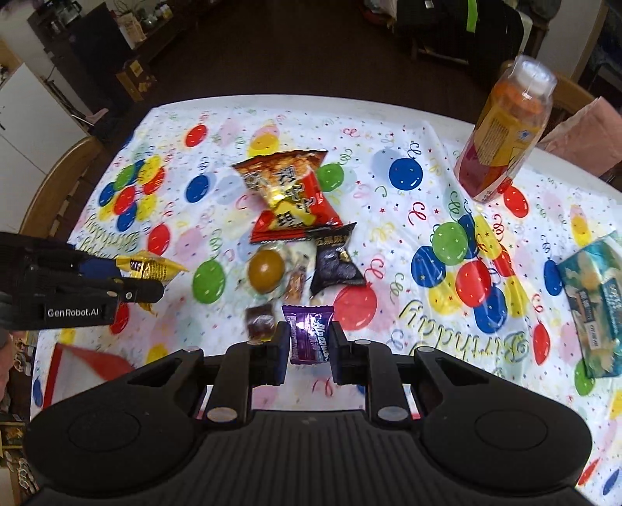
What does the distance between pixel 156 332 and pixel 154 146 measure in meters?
0.315

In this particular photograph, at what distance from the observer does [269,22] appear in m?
1.879

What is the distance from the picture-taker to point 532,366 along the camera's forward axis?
0.742 ft

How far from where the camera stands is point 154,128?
1.454ft

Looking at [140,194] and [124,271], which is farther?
[140,194]

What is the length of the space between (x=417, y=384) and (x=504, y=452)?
4.5 centimetres

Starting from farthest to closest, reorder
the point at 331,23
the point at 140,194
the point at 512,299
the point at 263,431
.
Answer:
the point at 331,23 → the point at 140,194 → the point at 512,299 → the point at 263,431

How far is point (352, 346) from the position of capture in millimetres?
104

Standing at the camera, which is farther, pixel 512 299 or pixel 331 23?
pixel 331 23

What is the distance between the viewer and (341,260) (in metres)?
0.281

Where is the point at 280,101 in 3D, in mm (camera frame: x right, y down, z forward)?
(-44, -251, 414)

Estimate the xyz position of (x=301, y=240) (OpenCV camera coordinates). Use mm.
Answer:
(-7, -21, 323)

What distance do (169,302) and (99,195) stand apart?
27.2cm

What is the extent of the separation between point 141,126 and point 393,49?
1.782m

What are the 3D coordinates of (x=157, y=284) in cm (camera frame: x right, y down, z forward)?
(-11.5, 1.9, 20.1)

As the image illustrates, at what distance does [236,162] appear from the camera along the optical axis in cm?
38.0

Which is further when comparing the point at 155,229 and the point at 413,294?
the point at 155,229

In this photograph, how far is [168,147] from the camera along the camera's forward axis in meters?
0.416

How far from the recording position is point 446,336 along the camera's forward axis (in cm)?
26.5

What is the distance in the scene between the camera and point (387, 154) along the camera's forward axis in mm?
350

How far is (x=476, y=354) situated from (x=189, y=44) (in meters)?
2.942

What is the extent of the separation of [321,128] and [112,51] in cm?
218.5

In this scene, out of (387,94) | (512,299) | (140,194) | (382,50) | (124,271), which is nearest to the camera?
(124,271)
